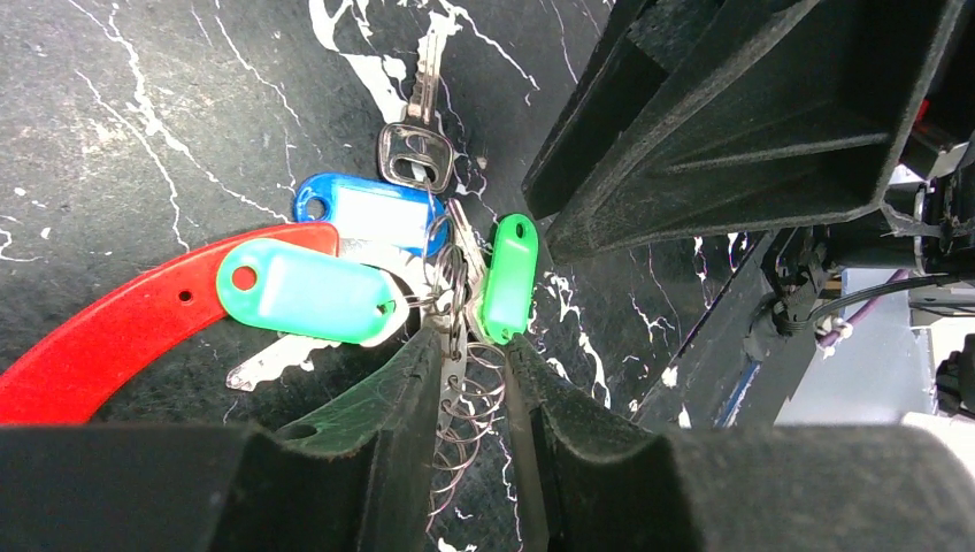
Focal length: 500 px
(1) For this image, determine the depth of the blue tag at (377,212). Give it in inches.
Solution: 5.8 in
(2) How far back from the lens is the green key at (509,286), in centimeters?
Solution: 18.2 cm
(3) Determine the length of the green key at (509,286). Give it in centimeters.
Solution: 4.9 cm
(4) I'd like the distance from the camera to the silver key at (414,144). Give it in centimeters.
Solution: 15.7 cm
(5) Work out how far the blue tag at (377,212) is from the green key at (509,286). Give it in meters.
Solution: 0.058 m
